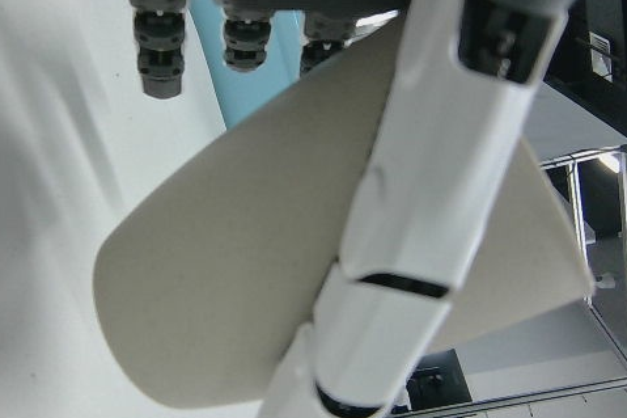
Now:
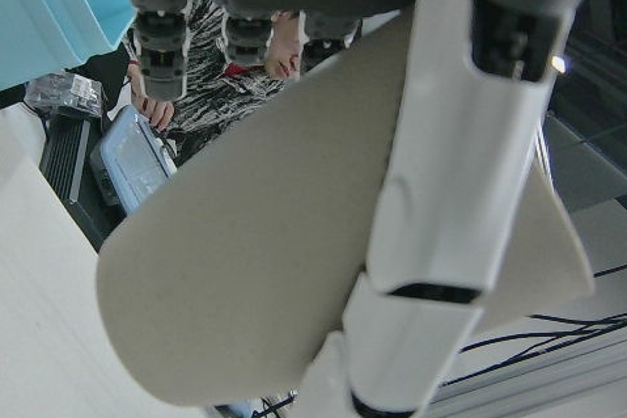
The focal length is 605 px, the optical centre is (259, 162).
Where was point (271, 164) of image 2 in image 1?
moved
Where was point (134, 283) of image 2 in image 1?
moved
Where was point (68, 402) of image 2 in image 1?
out of view
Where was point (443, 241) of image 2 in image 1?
moved
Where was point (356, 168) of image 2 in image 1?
moved
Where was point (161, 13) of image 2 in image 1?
on the gripper
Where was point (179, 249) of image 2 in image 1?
moved
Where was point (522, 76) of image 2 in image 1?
on the gripper
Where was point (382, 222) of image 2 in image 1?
moved
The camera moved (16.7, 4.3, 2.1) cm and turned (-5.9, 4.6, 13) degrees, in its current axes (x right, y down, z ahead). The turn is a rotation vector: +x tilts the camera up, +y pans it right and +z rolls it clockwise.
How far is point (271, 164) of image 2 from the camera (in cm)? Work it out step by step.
Same point in image 1: it moved, so can't triangulate
Estimated depth ≈ 10.9 cm
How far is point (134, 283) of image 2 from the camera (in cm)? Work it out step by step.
Same point in image 1: it moved, so can't triangulate
Estimated depth ≈ 11.6 cm
